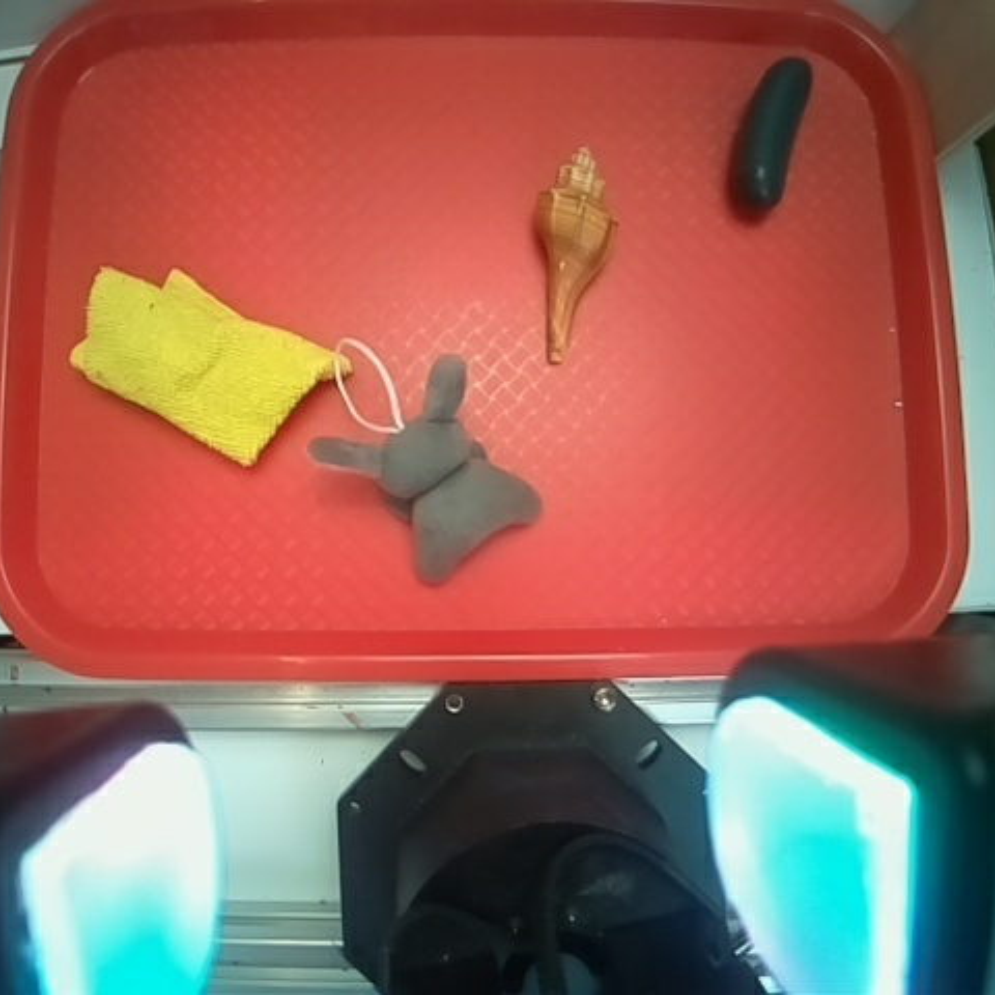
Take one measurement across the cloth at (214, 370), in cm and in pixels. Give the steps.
True span ≈ 9.5 cm
Endpoints: (87, 304), (293, 411)
Span in the image = √((293 − 87)² + (411 − 304)²) = 232 px
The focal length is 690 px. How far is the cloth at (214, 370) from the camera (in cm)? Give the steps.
Distance = focal length × true span / span in the image = 690 × 9.5 / 232 = 28.3 cm
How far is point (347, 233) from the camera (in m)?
0.29
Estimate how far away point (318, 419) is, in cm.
28.4
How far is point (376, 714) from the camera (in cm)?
28.1
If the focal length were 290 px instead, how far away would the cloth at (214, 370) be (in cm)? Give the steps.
Distance = focal length × true span / span in the image = 290 × 9.5 / 232 = 11.9 cm
